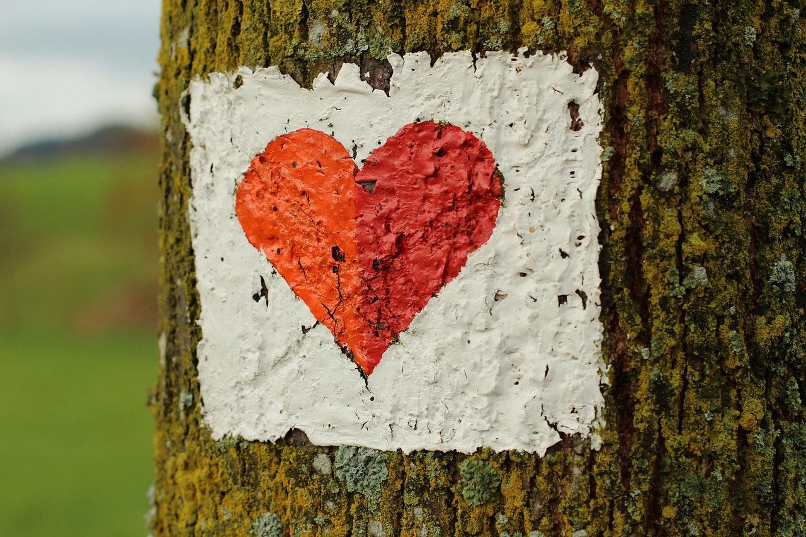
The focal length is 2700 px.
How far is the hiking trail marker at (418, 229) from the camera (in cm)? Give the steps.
Opposite edges: (193, 252), (598, 252)
Real size parallel to the image plane ≈ 11.1 cm
Size in the image = 598 - 193 = 405 px
Depth = focal length × real size / size in the image = 2700 × 11.1 / 405 = 74.0 cm
